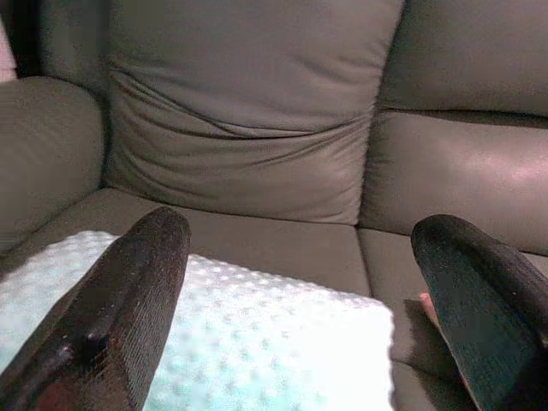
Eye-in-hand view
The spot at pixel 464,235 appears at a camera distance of 8 cm.
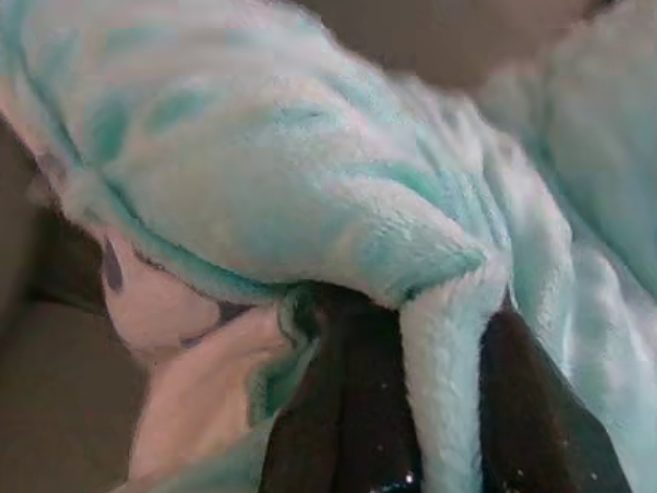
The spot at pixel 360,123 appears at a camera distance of 9 cm.
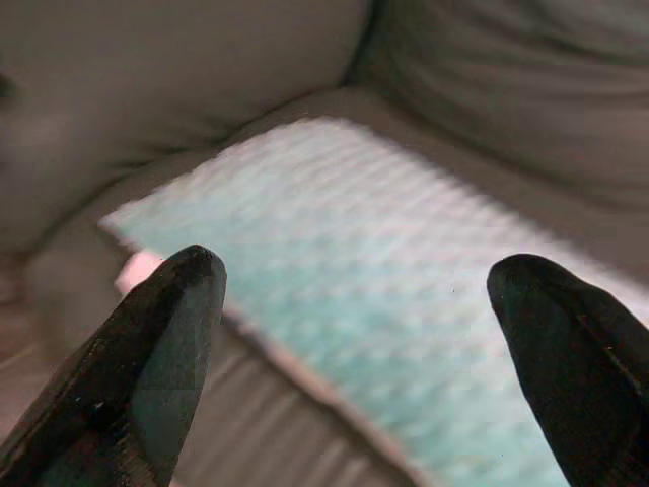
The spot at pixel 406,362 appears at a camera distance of 21 cm.
